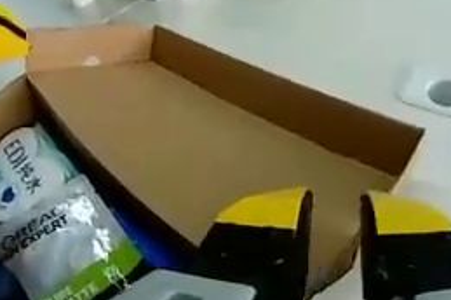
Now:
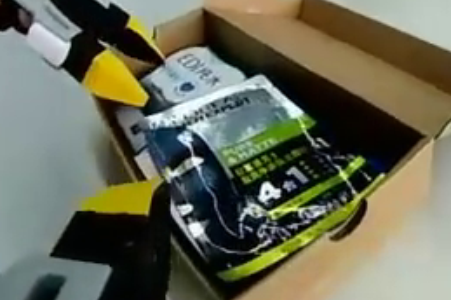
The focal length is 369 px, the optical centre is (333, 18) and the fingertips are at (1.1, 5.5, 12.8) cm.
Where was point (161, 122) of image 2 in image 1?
out of view
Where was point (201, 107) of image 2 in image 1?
[17, 231]
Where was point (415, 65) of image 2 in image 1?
[296, 119]
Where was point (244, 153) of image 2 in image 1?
out of view
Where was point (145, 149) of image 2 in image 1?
out of view
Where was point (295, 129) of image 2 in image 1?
[116, 269]
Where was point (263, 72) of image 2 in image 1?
[87, 168]
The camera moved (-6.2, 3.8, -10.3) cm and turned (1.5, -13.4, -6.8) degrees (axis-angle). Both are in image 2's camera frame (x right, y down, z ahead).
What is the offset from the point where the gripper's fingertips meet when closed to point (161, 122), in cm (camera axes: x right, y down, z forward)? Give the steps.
Same point in image 1: out of view, so can't triangulate
Depth ≈ 25.0 cm
Right of the camera ≈ -13.1 cm
Down from the camera ≈ 7.9 cm
Offset = (right, down, depth) − fingertips = (-13.1, 7.9, 25.0) − (1.1, 5.5, 12.8) = (-14.2, 2.4, 12.2) cm
Between the fingers? no
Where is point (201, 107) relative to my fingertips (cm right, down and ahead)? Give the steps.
Same point in image 1: (17, 231)
Lens distortion: too large to triangulate
Depth ≈ 27.0 cm
Right of the camera ≈ -10.4 cm
Down from the camera ≈ 7.0 cm
Offset = (right, down, depth) − fingertips = (-10.4, 7.0, 27.0) − (1.1, 5.5, 12.8) = (-11.5, 1.5, 14.2) cm
Between the fingers? no
